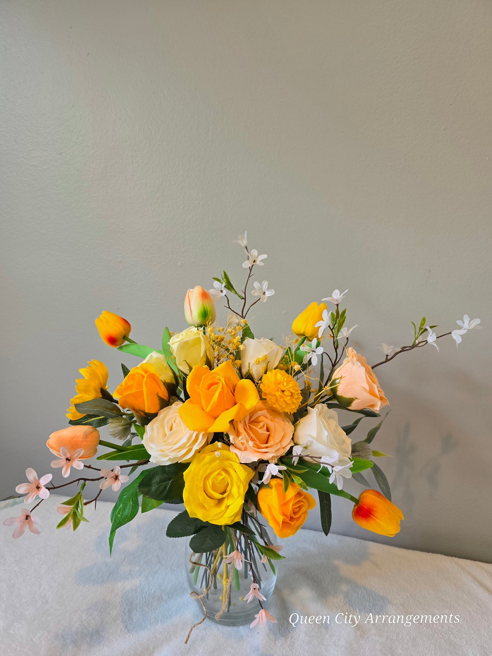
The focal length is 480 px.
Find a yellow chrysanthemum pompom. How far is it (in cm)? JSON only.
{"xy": [281, 391], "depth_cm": 44.5}
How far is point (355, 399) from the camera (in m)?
0.470
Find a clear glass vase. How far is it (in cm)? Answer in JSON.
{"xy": [238, 576], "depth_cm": 54.0}
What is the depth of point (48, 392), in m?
0.748
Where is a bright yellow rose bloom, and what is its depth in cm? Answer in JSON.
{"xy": [216, 485], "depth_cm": 43.2}
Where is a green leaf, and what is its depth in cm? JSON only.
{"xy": [125, 506], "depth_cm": 47.7}
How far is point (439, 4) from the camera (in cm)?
56.2
